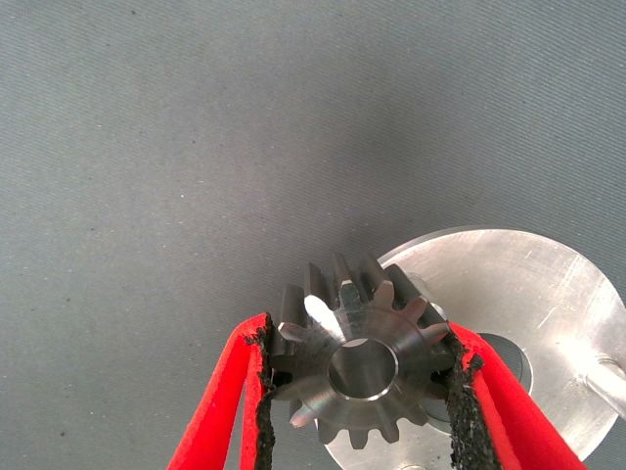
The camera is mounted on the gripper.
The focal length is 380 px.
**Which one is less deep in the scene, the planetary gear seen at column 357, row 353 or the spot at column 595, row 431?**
The planetary gear seen at column 357, row 353

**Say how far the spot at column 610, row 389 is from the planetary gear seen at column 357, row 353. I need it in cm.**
11.5 cm

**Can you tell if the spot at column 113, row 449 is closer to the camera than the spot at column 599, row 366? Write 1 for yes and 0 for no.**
0

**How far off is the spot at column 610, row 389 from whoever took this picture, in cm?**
13.8 cm

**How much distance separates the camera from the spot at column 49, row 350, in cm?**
15.4 cm

